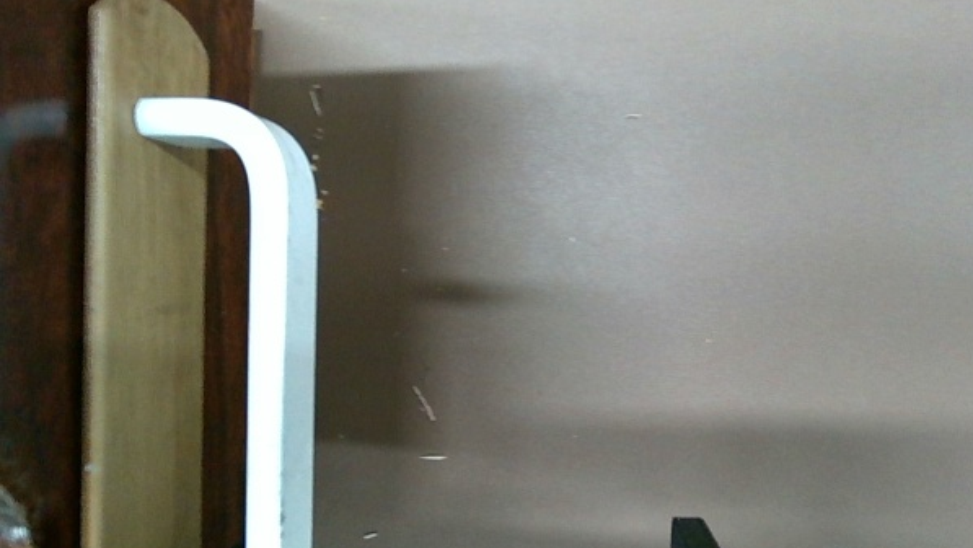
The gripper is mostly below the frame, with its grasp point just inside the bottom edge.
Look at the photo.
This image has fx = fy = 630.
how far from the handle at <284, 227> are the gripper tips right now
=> approx. 9.7 cm
